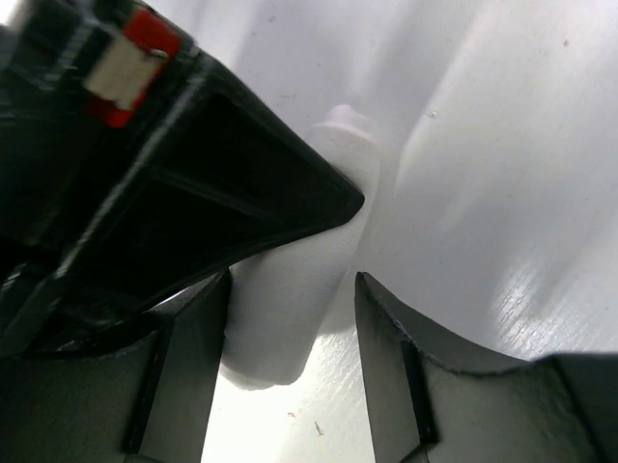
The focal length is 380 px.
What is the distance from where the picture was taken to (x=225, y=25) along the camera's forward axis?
169mm

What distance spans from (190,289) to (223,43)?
11.6 cm

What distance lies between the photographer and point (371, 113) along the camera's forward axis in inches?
5.82

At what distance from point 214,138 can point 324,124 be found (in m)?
0.080

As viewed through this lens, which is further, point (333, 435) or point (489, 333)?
point (333, 435)

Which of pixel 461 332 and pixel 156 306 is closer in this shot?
pixel 156 306

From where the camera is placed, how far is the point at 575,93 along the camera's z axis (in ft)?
0.396

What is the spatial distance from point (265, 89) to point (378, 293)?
103 millimetres

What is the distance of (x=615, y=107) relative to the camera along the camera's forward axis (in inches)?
4.61

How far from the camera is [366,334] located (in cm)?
12.2

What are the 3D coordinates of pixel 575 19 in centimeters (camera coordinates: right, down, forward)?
(8.4, -6.8, 11.8)

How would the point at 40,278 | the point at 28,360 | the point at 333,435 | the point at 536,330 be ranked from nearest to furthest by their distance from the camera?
the point at 28,360
the point at 40,278
the point at 536,330
the point at 333,435

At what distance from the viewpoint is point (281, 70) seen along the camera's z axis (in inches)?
6.32

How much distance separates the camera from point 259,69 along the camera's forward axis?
0.540ft

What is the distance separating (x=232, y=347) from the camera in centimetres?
13.8

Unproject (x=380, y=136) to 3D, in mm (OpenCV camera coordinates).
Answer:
(29, -38, 147)

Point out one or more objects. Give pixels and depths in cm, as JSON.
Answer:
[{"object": "rolled white sock", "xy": [290, 319], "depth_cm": 13.5}]

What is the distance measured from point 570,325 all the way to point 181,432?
129 mm
